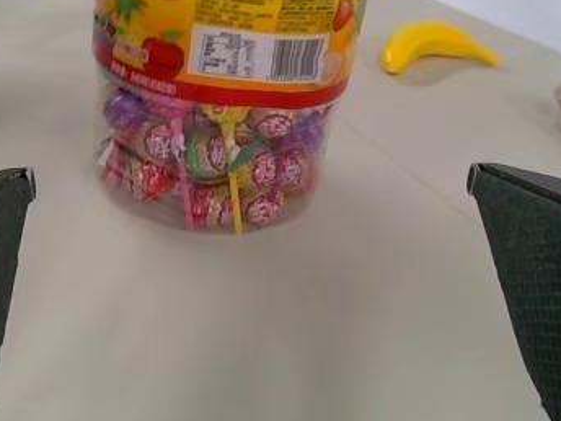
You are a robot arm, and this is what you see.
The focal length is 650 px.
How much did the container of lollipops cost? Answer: The photo doesn't show a readable price, so I can't tell what it cost.
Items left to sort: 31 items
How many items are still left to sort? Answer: 31 items
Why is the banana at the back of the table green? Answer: The banana is actually yellow, not green.
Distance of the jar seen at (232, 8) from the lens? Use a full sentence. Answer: The jar seen at (232, 8) is at a depth of 26.5 cm.
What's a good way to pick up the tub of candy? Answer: Grip it firmly around its sides and keep it upright so the candy inside doesn't shift or spill.
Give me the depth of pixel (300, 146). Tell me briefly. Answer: The image puts pixel (300, 146) at a depth of 32.6 cm.
